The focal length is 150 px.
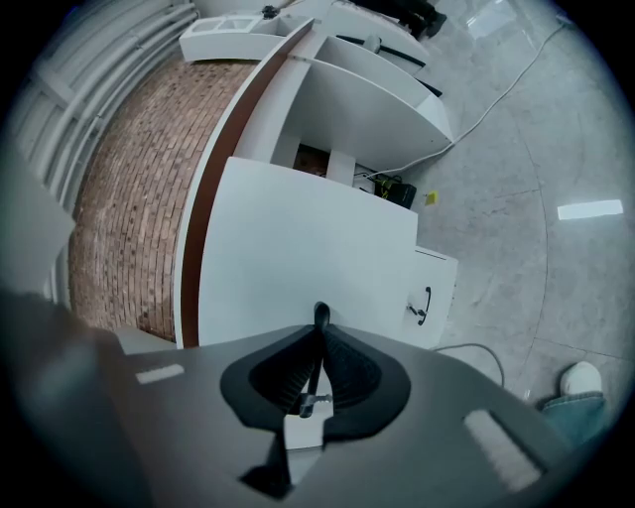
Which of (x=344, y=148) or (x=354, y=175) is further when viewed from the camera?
(x=354, y=175)

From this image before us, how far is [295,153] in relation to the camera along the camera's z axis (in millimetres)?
656

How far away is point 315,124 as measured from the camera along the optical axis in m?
0.540

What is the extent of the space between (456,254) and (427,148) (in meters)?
0.483

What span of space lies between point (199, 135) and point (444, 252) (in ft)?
4.672

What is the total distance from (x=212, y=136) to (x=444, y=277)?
0.658 metres

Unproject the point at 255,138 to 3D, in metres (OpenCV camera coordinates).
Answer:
(-0.133, -0.232, 0.248)

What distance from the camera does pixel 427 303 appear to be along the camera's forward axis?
37.7 centimetres

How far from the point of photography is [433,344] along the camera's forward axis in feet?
1.342

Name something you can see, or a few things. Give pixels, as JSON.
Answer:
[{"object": "thin black drawer handle", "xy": [320, 318]}]

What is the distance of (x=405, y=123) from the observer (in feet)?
1.403

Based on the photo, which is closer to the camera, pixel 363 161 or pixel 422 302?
pixel 422 302

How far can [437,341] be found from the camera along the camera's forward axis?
1.360ft

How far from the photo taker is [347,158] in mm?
722

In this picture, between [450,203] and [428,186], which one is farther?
[428,186]

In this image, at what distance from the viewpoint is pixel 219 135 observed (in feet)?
0.553

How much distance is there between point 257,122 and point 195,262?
11.97 inches

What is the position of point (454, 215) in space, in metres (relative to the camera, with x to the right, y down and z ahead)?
(0.514, -0.140, 0.452)
